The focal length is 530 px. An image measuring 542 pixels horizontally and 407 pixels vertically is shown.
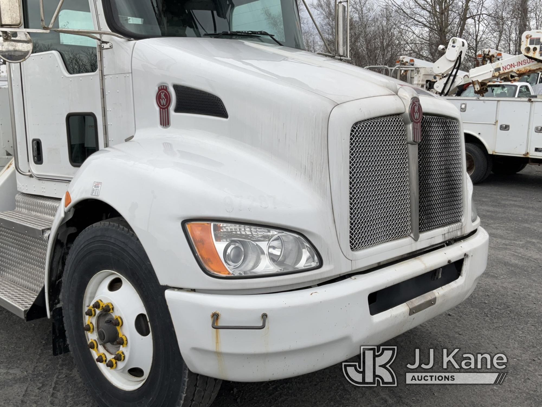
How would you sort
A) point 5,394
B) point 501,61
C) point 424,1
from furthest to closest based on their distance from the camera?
point 424,1
point 501,61
point 5,394

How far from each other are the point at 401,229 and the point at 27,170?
2.78 m

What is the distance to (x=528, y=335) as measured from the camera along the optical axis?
3762 millimetres

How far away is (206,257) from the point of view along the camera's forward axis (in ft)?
6.94

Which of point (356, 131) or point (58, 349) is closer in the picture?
point (356, 131)

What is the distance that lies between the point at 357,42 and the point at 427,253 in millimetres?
12846

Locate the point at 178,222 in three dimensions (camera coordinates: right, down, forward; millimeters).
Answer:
(-381, 77, 2160)

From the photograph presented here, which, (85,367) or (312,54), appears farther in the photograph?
(312,54)

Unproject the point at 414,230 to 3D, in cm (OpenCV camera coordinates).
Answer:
(72, 13, 265)

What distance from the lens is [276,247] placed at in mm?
2170

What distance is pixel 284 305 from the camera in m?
2.08

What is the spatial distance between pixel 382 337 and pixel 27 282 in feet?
7.99

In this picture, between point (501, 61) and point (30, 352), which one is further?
point (501, 61)

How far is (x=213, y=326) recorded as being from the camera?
208 cm

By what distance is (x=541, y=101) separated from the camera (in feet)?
31.7

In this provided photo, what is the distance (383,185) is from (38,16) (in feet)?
9.08

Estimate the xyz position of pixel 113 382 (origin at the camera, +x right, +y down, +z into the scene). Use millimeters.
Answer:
(-777, 884, 2605)

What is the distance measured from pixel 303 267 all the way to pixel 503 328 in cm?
240

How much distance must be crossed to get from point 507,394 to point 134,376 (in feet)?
6.77

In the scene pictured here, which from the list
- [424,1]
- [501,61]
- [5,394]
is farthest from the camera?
[424,1]

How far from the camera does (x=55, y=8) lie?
3.48m

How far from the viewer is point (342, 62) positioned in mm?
3213

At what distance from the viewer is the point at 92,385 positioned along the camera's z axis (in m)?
2.70
